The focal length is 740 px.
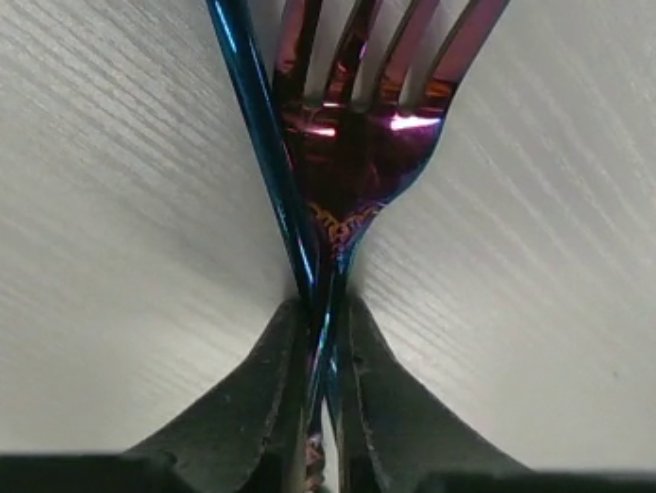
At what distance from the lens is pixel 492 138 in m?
0.117

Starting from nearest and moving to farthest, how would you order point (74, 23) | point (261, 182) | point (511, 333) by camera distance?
point (74, 23) → point (261, 182) → point (511, 333)

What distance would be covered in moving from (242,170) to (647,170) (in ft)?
0.223

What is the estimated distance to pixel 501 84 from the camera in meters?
0.109

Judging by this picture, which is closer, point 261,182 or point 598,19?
point 598,19

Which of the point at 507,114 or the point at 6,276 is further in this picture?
the point at 6,276

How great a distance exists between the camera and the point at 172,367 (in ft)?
0.533

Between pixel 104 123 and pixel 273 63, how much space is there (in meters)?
0.028

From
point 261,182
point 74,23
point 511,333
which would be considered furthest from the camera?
point 511,333

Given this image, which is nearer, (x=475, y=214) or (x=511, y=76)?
(x=511, y=76)

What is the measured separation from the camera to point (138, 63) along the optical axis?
0.345ft

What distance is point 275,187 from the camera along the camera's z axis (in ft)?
0.392

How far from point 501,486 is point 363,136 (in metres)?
0.082

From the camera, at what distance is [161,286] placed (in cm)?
14.2

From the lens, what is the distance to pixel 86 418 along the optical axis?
17.8 cm

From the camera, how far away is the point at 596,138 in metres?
0.118

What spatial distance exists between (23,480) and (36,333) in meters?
0.127

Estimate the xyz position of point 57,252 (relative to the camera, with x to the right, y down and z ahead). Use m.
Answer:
(-0.049, 0.001, 0.134)

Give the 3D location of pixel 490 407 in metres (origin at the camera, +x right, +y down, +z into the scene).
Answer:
(0.039, 0.039, 0.180)

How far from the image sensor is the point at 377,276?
5.59 inches

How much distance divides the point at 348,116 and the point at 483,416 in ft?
0.335

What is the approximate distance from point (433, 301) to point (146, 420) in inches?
3.06

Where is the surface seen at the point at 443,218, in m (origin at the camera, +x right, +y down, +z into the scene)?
(0.020, -0.005, 0.130)
